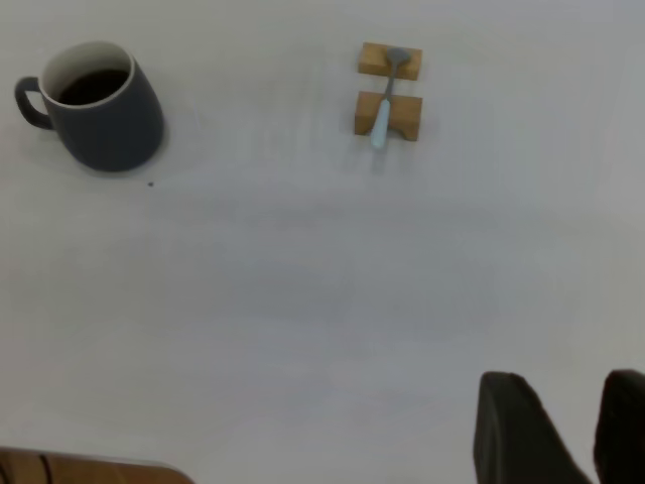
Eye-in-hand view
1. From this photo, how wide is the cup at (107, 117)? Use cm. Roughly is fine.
Around 9 centimetres, I'd say.
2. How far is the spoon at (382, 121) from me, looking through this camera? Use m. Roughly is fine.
I'd estimate 0.56 metres.
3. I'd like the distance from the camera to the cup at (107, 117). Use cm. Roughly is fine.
51 centimetres, roughly.
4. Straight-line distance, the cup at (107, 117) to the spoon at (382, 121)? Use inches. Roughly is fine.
Straight line: 9 inches.
